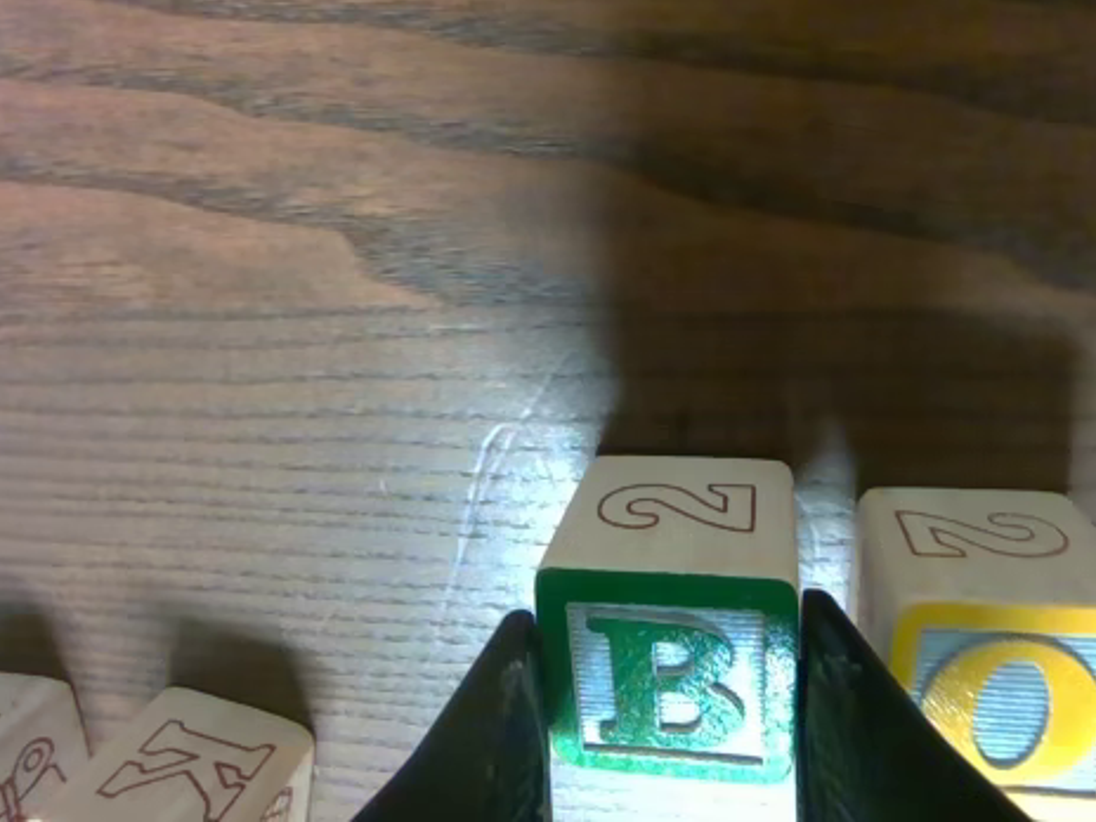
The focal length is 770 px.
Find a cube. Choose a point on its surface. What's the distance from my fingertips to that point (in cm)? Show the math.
Where the fingertips would meet: pixel (647, 674), depth ≈ 9.5 cm
Cube: pixel (669, 563), depth ≈ 8.6 cm
Ahead = object depth - fingertip depth = 8.6 - 9.5 = -0.9 cm
Right of the fingertips ≈ 0.2 cm
Down from the fingertips ≈ -1.6 cm
Straight-line distance = √(ahead² + right² + down²) = √((-0.9)² + 0.2² + (-1.6)²) = 1.8 cm
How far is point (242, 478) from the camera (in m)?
0.126
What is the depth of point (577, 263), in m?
0.108
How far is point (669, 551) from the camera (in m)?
0.088
